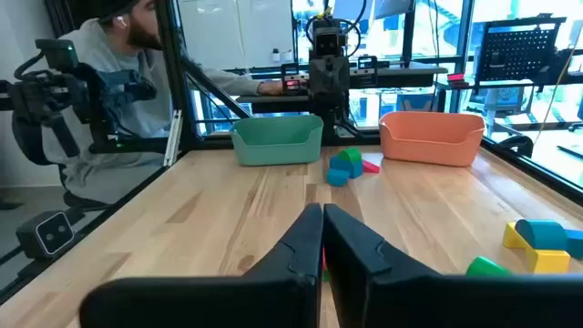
<question>Determine if the yellow block at <547, 261> is positioned left of the end effector. (yes/no)</question>
<answer>no</answer>
<question>How deep is the yellow block at <547, 261> relative to the fingertips, in the gripper's pointing direction? Answer in cm. Reply in plain English.</question>
<answer>Projected onto the approach axis, the distance from the fingertips to the yellow block at <547, 261> comes to 15.1 centimeters.</answer>
